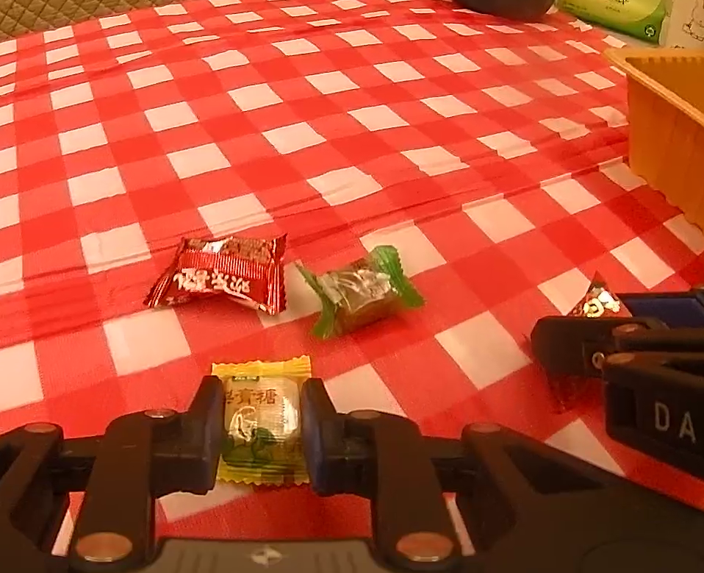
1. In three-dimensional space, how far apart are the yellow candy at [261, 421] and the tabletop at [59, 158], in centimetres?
roughly 21.8 centimetres
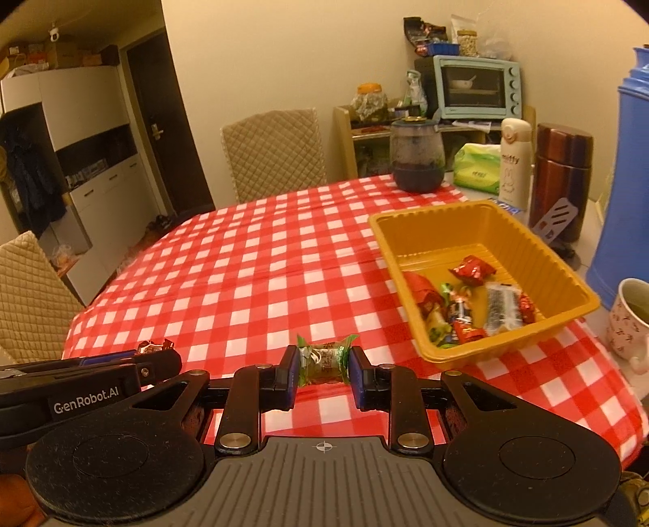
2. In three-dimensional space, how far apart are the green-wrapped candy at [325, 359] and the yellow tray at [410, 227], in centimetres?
roughly 35.5 centimetres
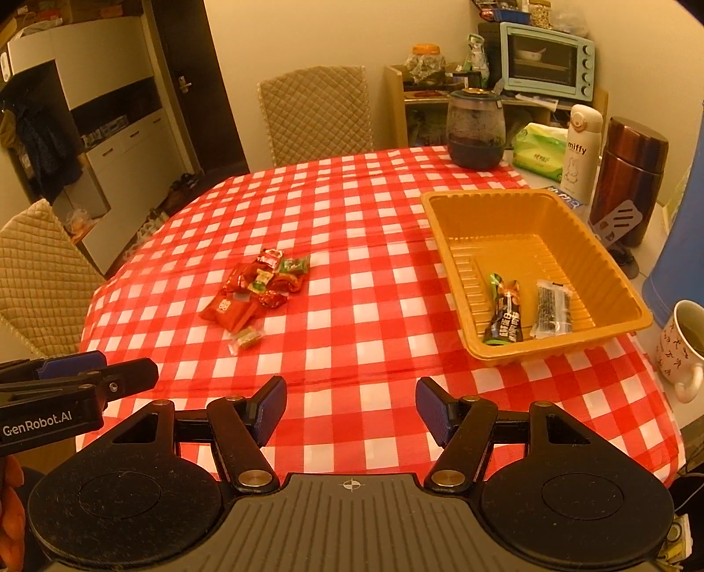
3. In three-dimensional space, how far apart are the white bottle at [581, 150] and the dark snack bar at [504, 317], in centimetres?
roughly 38.8 centimetres
